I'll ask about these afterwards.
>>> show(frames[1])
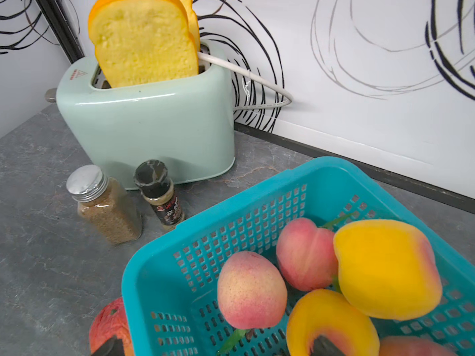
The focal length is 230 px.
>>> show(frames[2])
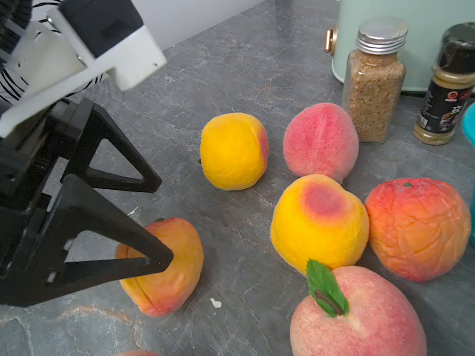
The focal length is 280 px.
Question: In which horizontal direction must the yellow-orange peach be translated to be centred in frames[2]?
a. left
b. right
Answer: b

